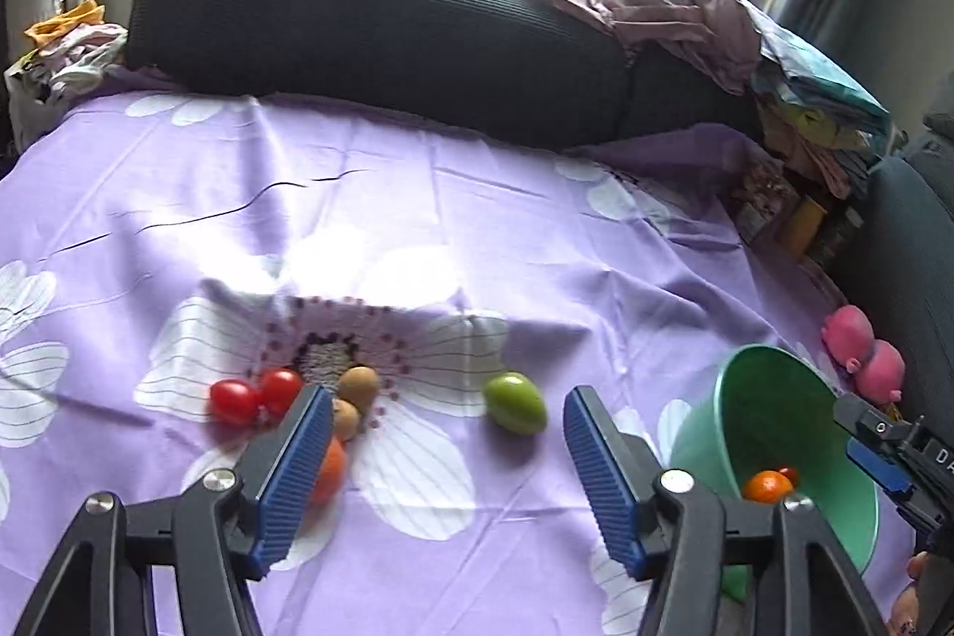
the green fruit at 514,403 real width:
3.3 centimeters
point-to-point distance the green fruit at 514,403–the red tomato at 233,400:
16.5 centimeters
